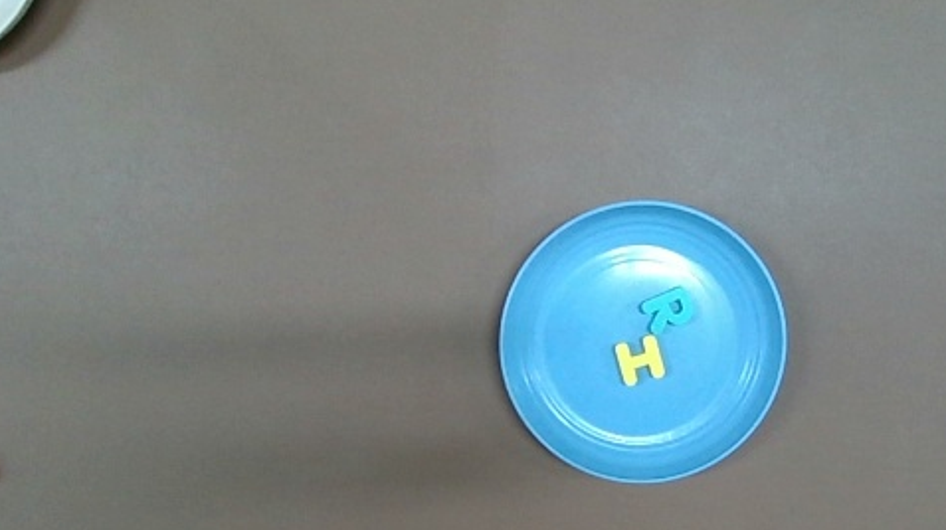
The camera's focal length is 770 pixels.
(1) Set the gripper width for the blue plate: how wide is it, in cm?
Solution: 19.9cm.
(2) What's the depth of the blue plate in this frame, in cm?
Solution: 55.3cm.
